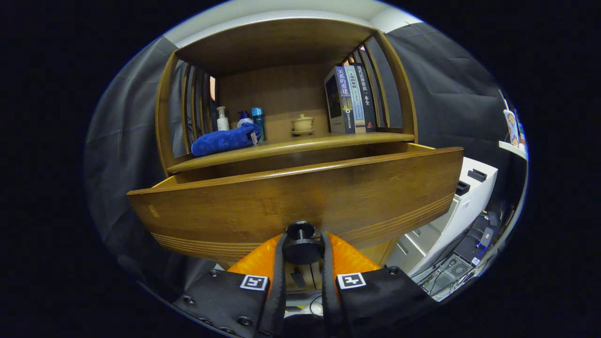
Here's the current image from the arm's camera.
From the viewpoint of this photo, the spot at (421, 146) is 22.9 centimetres away.
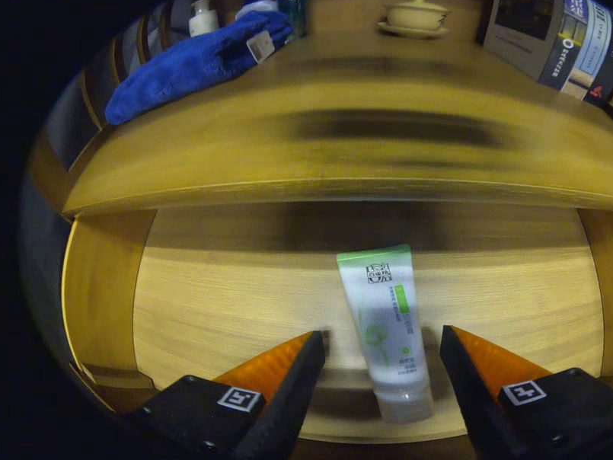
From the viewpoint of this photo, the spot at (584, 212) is 13.7 centimetres away.
